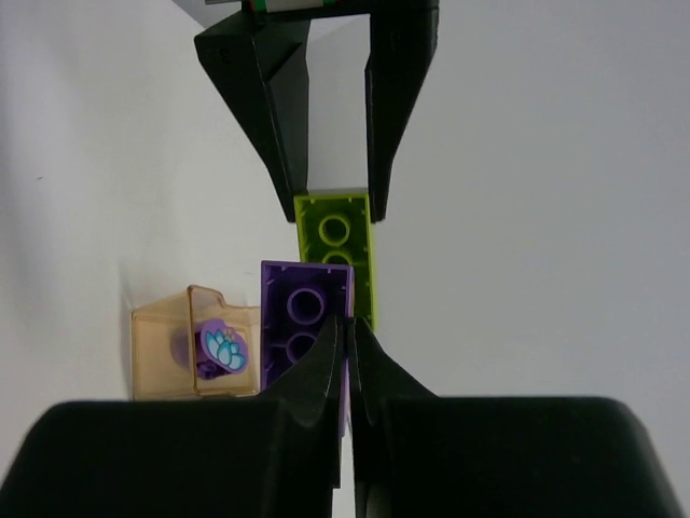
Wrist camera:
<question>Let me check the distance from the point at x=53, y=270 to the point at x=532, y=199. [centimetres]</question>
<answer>It's about 56.4 centimetres.</answer>
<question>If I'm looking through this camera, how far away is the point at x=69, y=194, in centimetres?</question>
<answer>It's about 31.1 centimetres away.</answer>
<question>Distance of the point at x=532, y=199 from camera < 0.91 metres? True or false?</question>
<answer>true</answer>
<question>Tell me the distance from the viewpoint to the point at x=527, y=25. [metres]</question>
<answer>Looks like 0.616 metres.</answer>
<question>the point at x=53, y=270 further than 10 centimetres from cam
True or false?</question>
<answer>true</answer>
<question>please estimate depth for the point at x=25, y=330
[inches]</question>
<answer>Around 10.1 inches.</answer>
